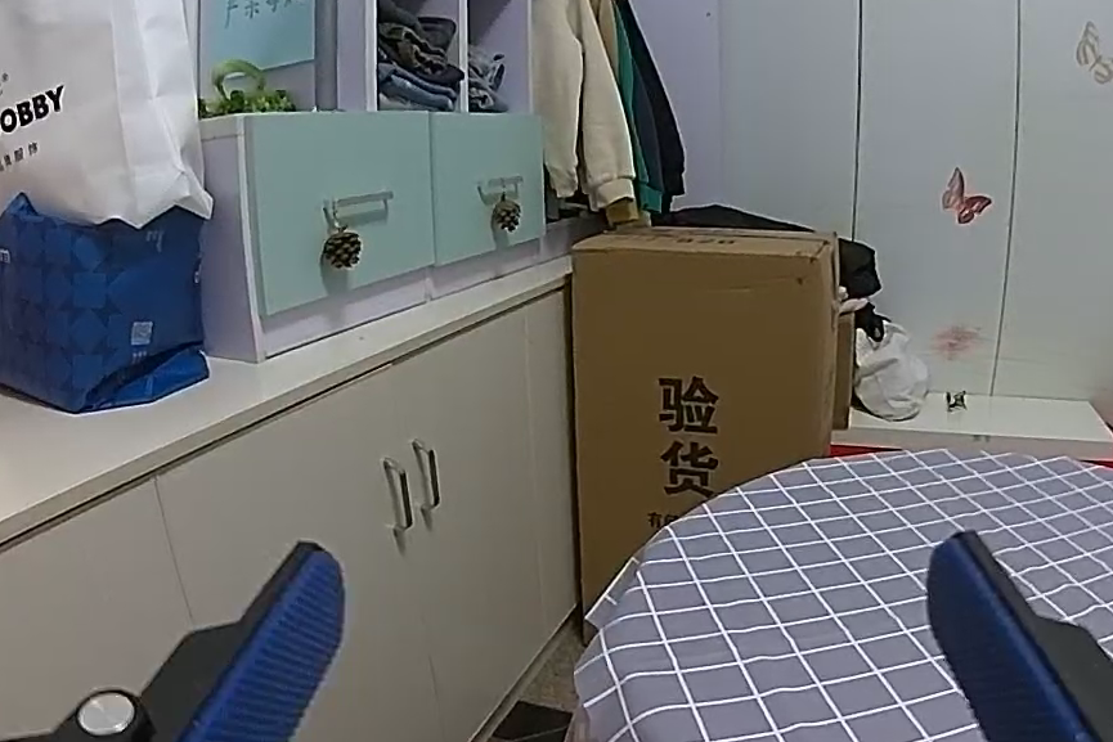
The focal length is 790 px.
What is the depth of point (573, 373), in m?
1.481
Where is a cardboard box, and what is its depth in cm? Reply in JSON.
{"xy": [707, 340], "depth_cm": 133.1}
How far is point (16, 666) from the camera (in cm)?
44.5
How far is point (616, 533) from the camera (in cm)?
146.7
